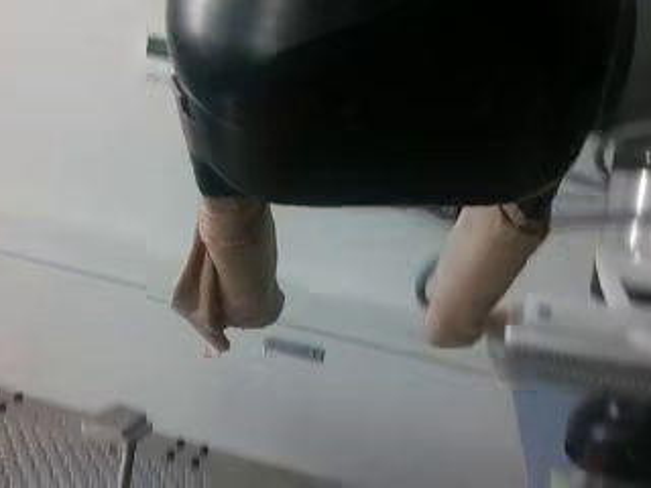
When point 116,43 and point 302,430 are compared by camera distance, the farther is point 116,43.
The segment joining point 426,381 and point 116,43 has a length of 93.4cm.
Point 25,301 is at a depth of 119.5cm.
